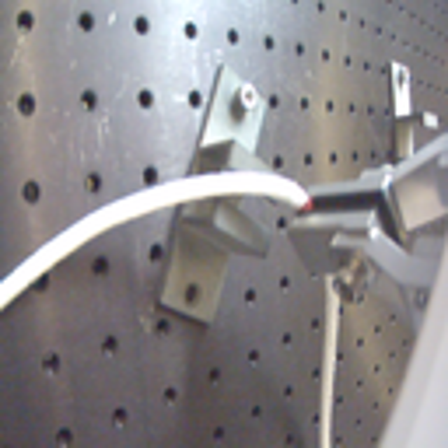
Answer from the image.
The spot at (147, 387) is 0.0 inches above the table.
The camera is 5.5 inches above the table.
